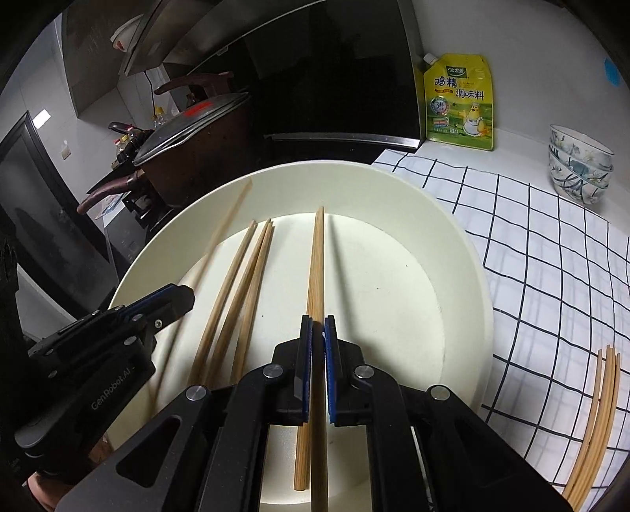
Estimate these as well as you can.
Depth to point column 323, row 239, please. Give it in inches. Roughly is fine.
8 in
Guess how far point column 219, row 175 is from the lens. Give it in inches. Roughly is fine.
10 in
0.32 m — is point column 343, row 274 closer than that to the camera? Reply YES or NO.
YES
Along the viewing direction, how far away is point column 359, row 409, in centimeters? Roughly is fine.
6 cm
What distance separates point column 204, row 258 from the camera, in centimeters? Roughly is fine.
25 cm
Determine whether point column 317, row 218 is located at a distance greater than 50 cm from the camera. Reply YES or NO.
NO
